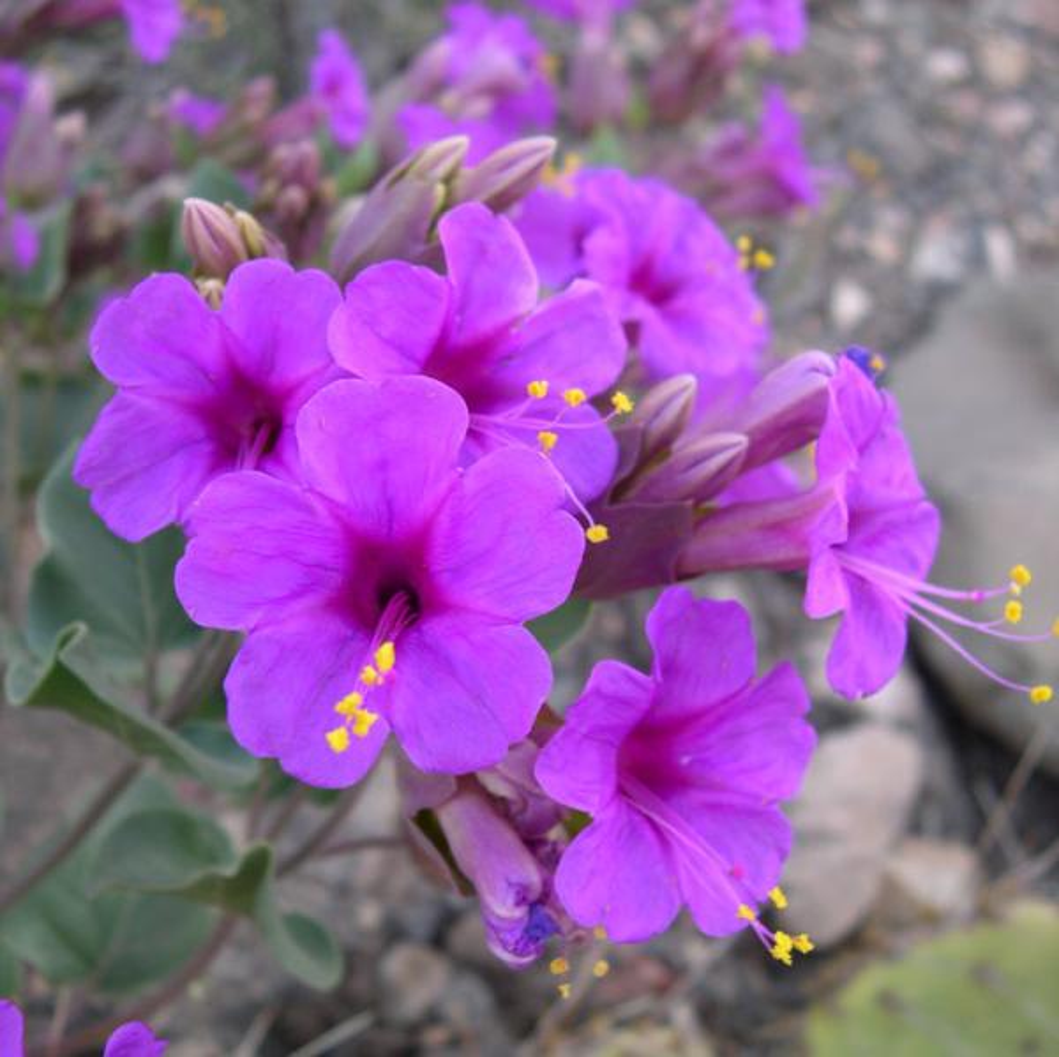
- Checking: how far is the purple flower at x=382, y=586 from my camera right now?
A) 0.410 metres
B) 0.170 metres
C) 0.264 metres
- C) 0.264 metres
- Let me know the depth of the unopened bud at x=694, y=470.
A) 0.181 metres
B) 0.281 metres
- B) 0.281 metres
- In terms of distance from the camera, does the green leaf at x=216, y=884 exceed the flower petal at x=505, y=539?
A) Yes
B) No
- A) Yes
